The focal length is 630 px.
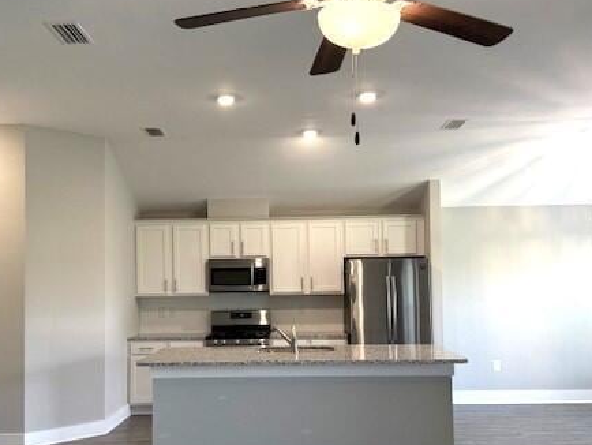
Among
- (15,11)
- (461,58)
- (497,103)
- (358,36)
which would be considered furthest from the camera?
(497,103)

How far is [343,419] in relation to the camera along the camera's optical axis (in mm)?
4583

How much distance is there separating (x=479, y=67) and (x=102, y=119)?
297 cm

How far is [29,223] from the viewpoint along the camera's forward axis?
5.27 m

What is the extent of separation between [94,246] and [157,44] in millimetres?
2555

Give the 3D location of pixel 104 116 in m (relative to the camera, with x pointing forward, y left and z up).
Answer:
(5.16, 1.57, 0.86)

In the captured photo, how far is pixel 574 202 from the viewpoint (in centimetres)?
736

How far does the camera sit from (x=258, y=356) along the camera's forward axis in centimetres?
456

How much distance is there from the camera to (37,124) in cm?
532

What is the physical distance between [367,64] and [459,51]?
0.57m

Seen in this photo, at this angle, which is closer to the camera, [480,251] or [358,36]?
[358,36]

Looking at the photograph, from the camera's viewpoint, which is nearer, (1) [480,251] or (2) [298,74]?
(2) [298,74]

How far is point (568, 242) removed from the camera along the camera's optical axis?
738 centimetres

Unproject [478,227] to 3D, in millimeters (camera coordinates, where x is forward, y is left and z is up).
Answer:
(7400, -2102, -63)

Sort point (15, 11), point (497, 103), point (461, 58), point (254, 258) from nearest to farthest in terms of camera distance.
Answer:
point (15, 11), point (461, 58), point (497, 103), point (254, 258)

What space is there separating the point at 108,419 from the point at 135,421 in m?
0.52

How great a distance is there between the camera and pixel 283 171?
22.1ft

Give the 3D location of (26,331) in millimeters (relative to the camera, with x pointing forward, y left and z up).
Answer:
(5128, 2253, -905)

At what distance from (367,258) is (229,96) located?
2.73 meters

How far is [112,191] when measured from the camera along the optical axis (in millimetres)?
6124

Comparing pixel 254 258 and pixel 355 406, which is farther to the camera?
pixel 254 258

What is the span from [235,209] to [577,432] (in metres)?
4.10

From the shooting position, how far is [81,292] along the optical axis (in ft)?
18.2
